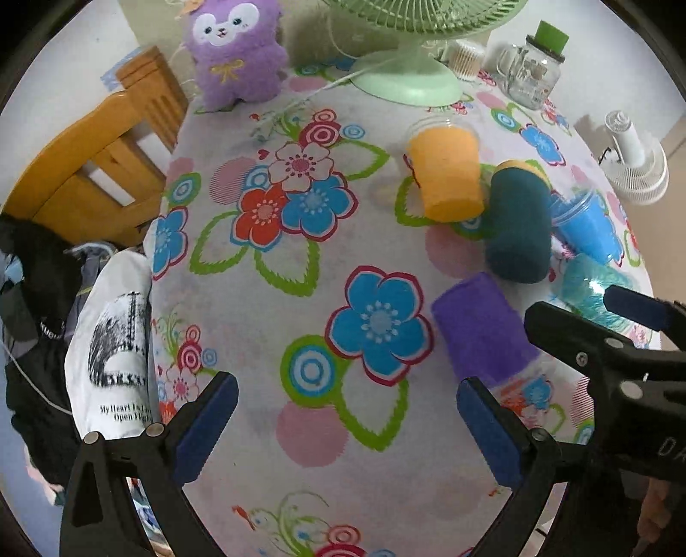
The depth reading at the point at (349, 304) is 0.214 meters.
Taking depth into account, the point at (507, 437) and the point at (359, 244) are 0.191 meters apart.
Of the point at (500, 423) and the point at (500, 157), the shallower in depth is the point at (500, 423).
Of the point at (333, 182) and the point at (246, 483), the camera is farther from the point at (333, 182).
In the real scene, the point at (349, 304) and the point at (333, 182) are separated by 0.124 meters, point to point.
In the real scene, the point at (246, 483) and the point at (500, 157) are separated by 0.447 meters, point to point.
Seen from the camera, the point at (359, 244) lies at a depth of 0.227 meters.
